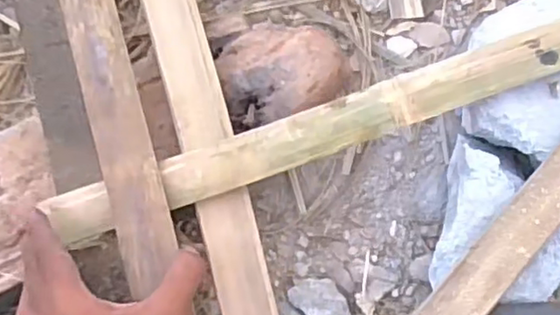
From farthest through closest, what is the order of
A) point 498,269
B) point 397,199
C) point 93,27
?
point 397,199, point 93,27, point 498,269

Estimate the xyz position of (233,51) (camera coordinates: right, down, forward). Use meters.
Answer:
(-0.032, -0.080, 0.482)

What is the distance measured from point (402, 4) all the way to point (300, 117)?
150mm

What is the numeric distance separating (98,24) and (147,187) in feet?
0.38

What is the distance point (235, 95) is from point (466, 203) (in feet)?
0.61

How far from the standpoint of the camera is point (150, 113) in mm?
482

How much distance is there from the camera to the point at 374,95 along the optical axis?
40.5cm

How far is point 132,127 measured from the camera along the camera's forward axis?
43.7 centimetres

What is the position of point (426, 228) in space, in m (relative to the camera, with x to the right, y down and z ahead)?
(0.118, 0.057, 0.493)

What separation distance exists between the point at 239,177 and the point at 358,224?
12.5 cm

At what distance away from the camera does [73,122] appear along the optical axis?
479mm

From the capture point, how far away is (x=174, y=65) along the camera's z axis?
464mm

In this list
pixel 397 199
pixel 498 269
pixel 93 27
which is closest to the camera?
pixel 498 269

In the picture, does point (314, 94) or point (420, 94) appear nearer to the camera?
point (420, 94)

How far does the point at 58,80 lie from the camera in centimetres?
48.0

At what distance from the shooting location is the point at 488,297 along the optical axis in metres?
0.39

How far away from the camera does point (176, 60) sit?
0.46 metres

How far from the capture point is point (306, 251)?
0.51 meters

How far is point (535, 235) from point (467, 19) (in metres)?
0.20

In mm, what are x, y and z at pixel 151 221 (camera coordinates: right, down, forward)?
(-77, 40, 422)

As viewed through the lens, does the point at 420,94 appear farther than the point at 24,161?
No

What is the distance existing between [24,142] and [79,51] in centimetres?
9.5

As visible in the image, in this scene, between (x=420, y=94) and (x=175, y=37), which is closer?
(x=420, y=94)
